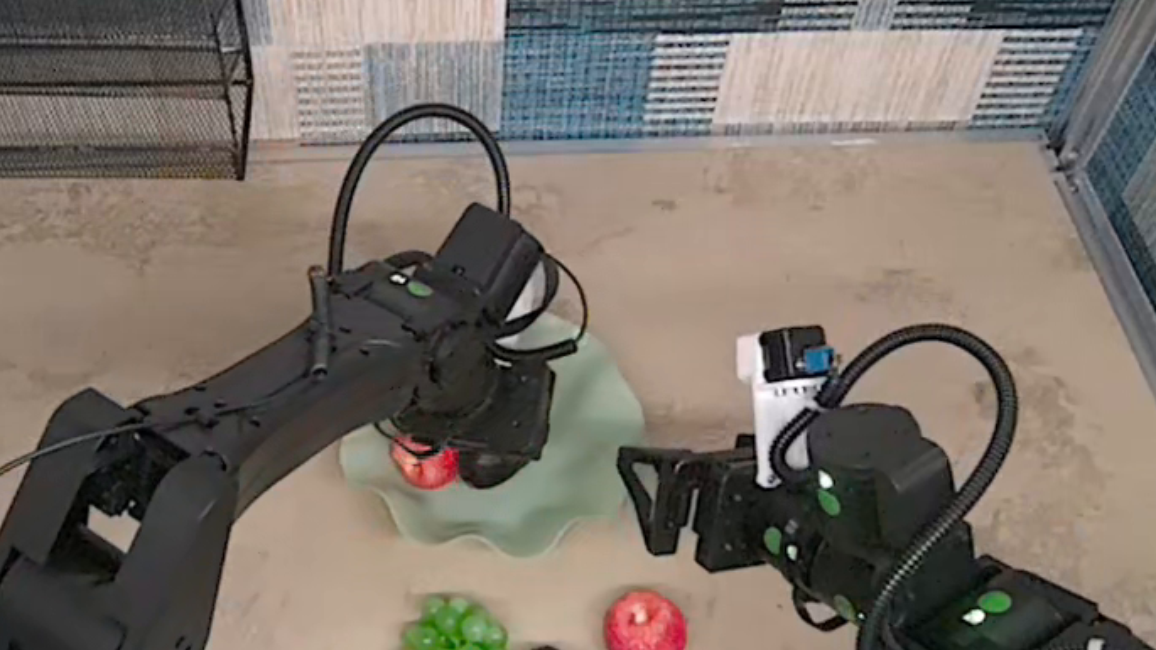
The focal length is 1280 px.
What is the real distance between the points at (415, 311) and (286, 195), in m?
0.510
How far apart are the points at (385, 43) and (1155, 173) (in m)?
0.708
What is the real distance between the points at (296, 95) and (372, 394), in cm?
59.0
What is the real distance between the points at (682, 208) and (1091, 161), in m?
0.425
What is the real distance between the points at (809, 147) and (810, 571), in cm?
63.0
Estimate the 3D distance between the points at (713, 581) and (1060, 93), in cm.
63.5
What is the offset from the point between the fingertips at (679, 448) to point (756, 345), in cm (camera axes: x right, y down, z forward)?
2.7, -7.4, -9.2
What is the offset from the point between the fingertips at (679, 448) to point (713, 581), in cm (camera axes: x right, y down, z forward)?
4.5, 11.3, 9.9
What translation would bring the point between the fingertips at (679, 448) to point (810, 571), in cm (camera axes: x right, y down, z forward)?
4.3, 4.8, -14.5
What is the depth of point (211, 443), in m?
0.577
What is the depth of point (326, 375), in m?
0.647
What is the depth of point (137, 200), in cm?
120.3
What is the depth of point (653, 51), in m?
1.196
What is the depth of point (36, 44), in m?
1.174
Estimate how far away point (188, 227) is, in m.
1.179
